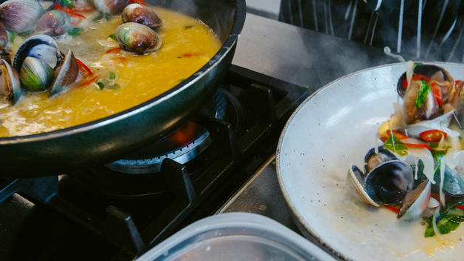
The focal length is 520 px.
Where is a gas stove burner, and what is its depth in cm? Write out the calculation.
Position in the image: (174, 143)
Edges: (122, 172), (226, 105)
Size in pixels = √((226 − 122)² + (172 − 105)²) = 124 px
Physical size ≈ 11.4 cm
Distance from the camera = focal length × physical size / size in pixels = 520 × 11.4 / 124 = 47.8 cm
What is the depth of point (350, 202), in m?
0.433
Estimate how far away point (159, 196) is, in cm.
45.1
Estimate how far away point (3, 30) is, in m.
0.552
